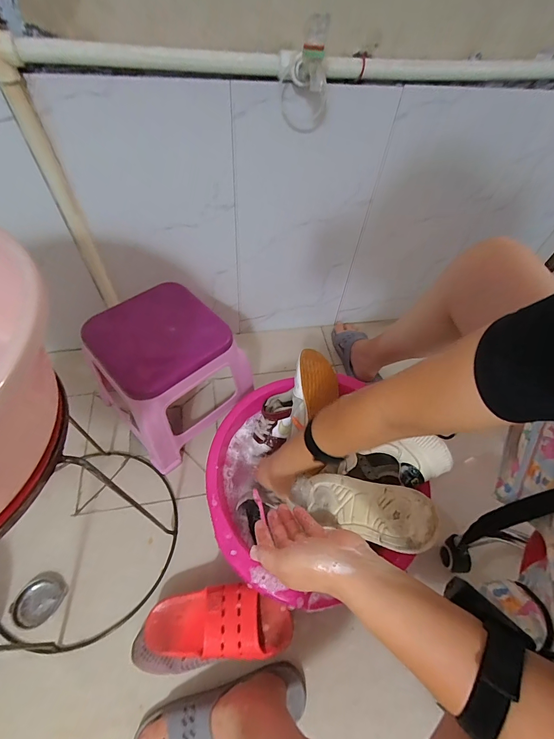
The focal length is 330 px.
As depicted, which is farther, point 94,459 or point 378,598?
point 94,459

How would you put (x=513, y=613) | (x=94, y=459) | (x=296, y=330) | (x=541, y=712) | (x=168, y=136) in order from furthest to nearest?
(x=296, y=330)
(x=94, y=459)
(x=168, y=136)
(x=513, y=613)
(x=541, y=712)

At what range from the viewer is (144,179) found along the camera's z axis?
0.620 meters

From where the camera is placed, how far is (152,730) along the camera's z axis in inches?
19.77

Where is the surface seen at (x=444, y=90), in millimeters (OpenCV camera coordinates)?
(293, -488, 579)

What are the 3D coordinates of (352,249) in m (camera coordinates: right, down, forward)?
(0.189, -0.298, 0.823)

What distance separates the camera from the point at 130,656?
1.825 feet

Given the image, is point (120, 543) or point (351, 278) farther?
point (351, 278)

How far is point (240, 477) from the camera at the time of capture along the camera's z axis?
2.098 feet

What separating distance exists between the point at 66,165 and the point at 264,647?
0.849 m

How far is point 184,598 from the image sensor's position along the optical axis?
57.2 centimetres

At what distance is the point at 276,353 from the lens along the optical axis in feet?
3.381

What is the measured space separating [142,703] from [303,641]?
27.5 centimetres

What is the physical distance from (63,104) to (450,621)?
31.31 inches

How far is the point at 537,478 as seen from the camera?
0.433 meters

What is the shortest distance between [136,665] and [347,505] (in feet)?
1.406

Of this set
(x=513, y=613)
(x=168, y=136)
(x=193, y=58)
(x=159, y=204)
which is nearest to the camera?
(x=513, y=613)

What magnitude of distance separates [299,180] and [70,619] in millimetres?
931

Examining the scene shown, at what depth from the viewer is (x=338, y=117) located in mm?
579

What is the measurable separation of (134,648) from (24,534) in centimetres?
31.6

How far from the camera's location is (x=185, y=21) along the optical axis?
50.7cm

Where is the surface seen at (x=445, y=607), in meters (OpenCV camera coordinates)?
(0.141, 0.199, 0.276)

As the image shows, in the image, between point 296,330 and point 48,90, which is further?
point 296,330
